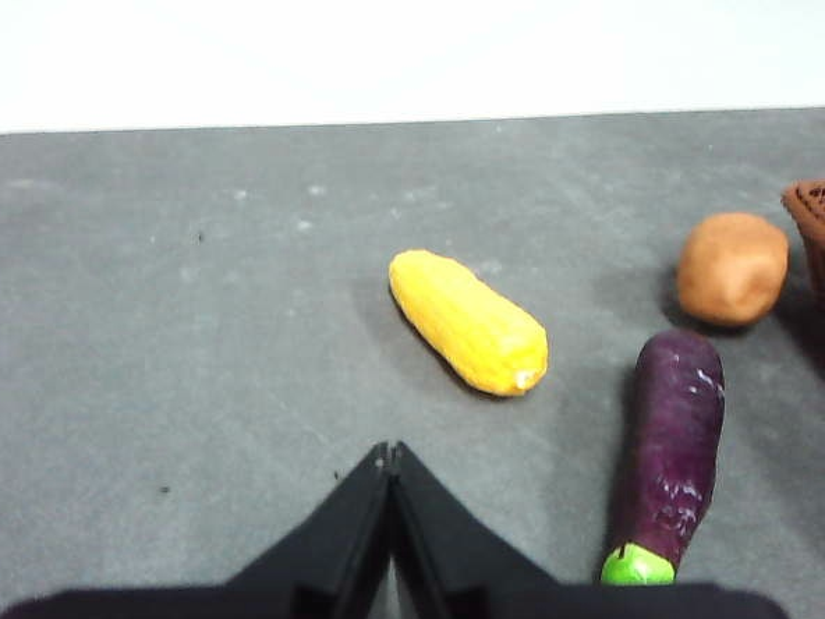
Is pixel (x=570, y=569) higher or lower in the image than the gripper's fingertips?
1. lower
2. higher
1
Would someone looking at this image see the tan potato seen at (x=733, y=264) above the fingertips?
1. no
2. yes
2
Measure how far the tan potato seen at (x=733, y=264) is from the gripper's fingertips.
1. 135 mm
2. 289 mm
2
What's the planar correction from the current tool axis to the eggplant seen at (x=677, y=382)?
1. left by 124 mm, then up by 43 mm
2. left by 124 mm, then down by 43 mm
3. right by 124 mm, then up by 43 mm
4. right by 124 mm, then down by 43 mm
4
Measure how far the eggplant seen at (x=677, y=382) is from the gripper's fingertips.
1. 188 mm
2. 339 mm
1
